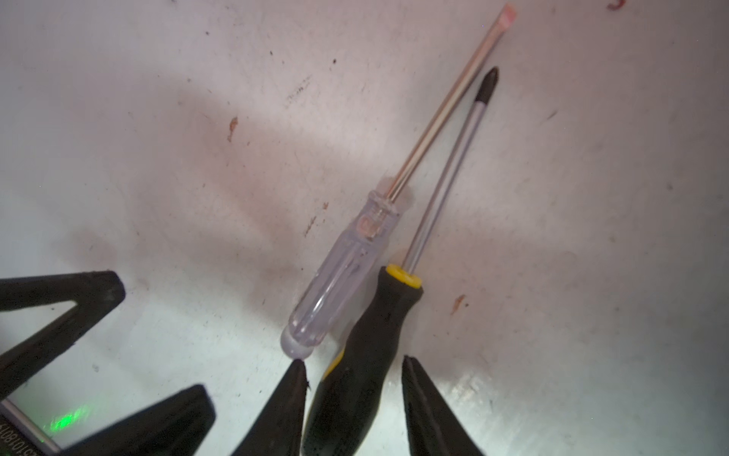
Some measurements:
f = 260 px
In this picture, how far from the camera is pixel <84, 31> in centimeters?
13.5 centimeters
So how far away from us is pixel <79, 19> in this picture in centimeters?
13.5 centimeters
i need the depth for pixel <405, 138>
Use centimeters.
10.0 centimeters
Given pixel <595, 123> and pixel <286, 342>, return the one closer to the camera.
pixel <595, 123>
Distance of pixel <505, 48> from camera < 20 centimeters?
yes
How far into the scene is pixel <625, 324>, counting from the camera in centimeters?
8.9 centimeters
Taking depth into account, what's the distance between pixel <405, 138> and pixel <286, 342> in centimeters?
9.8 centimeters
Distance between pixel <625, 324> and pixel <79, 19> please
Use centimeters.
28.0 centimeters
